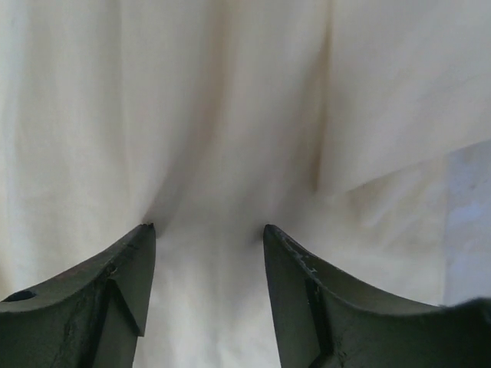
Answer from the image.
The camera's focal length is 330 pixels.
Q: How far should the end effector advance along its axis to be level with the cream garment at [212, 118], in cm? No need to be exact.
A: 3 cm.
